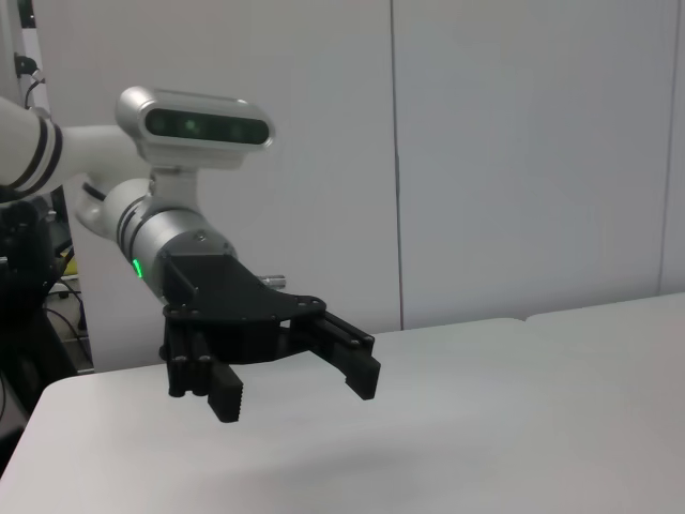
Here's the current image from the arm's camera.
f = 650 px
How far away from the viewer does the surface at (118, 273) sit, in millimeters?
822 mm

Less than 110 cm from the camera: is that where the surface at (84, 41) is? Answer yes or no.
yes

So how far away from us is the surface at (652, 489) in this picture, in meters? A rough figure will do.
0.49 m

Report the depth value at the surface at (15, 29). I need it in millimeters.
1645 mm

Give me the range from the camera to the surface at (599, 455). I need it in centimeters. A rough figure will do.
54 cm

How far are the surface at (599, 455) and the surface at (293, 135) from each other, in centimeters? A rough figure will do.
49 cm

